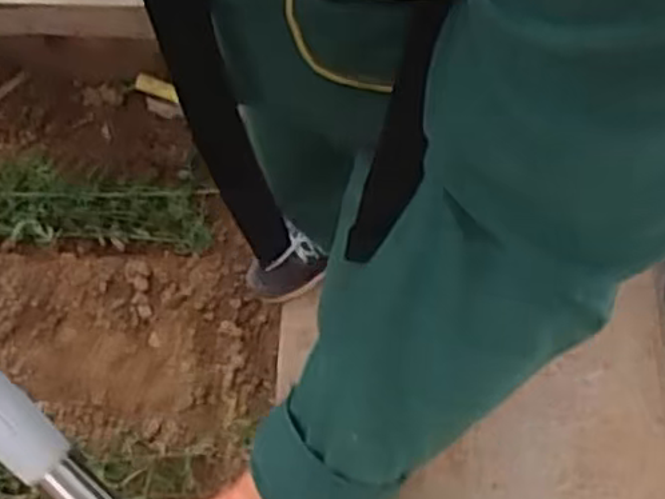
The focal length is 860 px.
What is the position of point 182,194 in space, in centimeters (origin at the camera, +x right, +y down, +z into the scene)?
(-25.5, -9.2, 144.7)

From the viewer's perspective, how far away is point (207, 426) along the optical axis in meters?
1.286

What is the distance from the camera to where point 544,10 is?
0.214 m

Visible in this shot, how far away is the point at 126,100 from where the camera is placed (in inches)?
59.17

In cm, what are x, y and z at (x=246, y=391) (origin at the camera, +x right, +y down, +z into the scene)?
(-13.4, 21.9, 131.1)

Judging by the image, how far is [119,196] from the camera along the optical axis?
144.6 cm

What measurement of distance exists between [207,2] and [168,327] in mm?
951

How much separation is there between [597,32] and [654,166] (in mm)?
72

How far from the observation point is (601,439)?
51.33 inches

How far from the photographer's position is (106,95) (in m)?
1.504

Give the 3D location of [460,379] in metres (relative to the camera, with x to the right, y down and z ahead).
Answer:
(0.051, 0.053, 0.350)

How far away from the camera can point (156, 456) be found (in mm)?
1262

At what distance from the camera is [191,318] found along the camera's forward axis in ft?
4.507

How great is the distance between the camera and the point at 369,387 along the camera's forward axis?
370mm

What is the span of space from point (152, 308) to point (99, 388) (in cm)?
15.1
